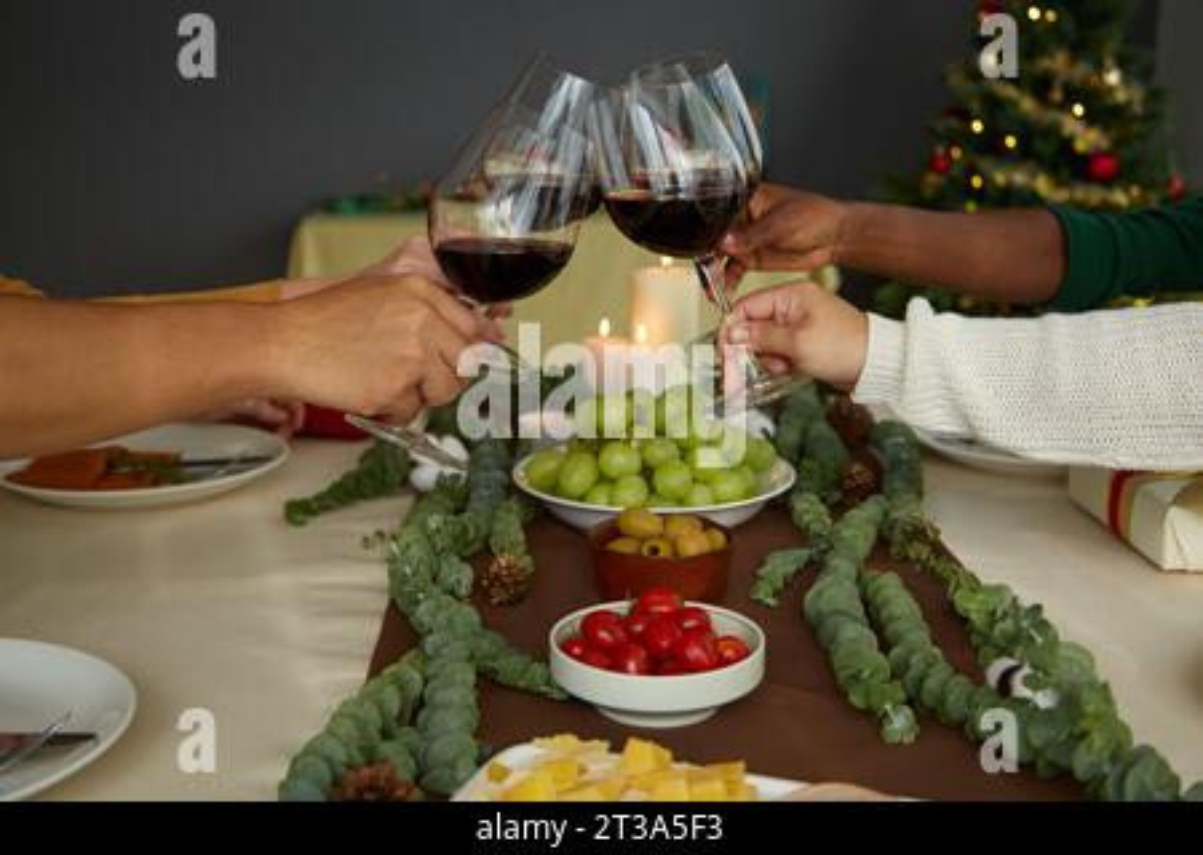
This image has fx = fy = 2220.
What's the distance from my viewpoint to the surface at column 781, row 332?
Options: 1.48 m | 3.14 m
1.48 m
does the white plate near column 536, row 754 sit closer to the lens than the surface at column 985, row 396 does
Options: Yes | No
Yes
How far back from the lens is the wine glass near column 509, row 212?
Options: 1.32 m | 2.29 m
1.32 m
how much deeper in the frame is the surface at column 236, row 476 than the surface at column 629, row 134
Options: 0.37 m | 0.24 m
0.24 m
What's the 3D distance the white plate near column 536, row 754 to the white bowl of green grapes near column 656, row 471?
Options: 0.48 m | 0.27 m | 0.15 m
0.48 m
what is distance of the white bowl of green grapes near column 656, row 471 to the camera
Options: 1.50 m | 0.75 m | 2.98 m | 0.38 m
1.50 m
